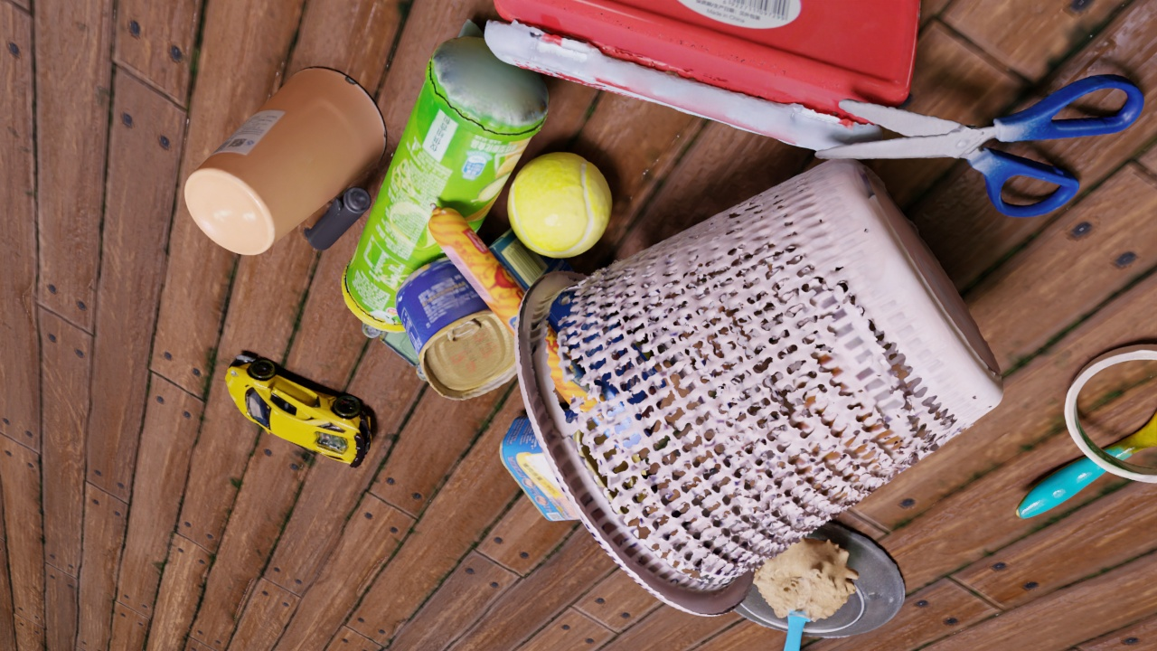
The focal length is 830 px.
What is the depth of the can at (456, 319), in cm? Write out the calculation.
Opposite edges: (407, 277), (503, 384)
Real size across the view ≈ 10.0 cm
Apparent size = √((503 - 407)² + (384 - 277)²) = 144 px
Depth = focal length × real size / apparent size = 830 × 10.0 / 144 = 57.6 cm
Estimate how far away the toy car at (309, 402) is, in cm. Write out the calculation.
Opposite edges: (224, 377), (372, 440)
Real size across the view ≈ 15.0 cm
Apparent size = √((372 - 224)² + (440 - 377)²) = 161 px
Depth = focal length × real size / apparent size = 830 × 15.0 / 161 = 77.3 cm
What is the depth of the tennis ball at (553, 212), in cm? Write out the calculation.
Opposite edges: (562, 152), (562, 258)
Real size across the view ≈ 6.6 cm
Apparent size = 258 - 152 = 106 px
Depth = focal length × real size / apparent size = 830 × 6.6 / 106 = 51.7 cm
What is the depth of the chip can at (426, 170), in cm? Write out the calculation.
Opposite edges: (510, 65), (353, 315)
Real size across the view ≈ 18.8 cm
Apparent size = √((510 - 353)² + (315 - 65)²) = 295 px
Depth = focal length × real size / apparent size = 830 × 18.8 / 295 = 52.9 cm
